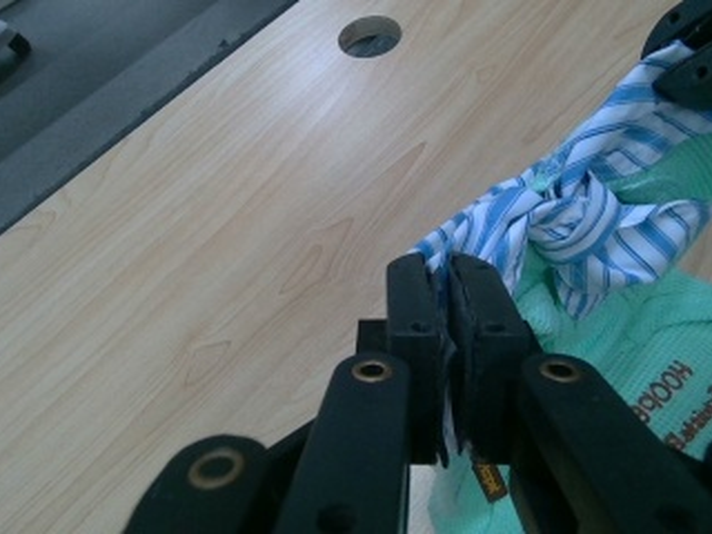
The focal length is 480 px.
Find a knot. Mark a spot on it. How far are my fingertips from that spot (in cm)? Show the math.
Where the fingertips would meet: pixel (428, 299), depth ≈ 11.4 cm
Knot: pixel (566, 219), depth ≈ 11.4 cm
Forward = object depth - fingertip depth = 11.4 - 11.4 = 0.0 cm
Right of the fingertips ≈ 3.3 cm
Down from the fingertips ≈ -1.9 cm
Straight-line distance = sqrt(forward^2 + right^2 + down^2) = sqrt(0.0^2 + 3.3^2 + (-1.9)^2) = 3.8 cm
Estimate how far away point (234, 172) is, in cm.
32.0
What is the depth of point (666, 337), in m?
0.23
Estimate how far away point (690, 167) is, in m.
0.14
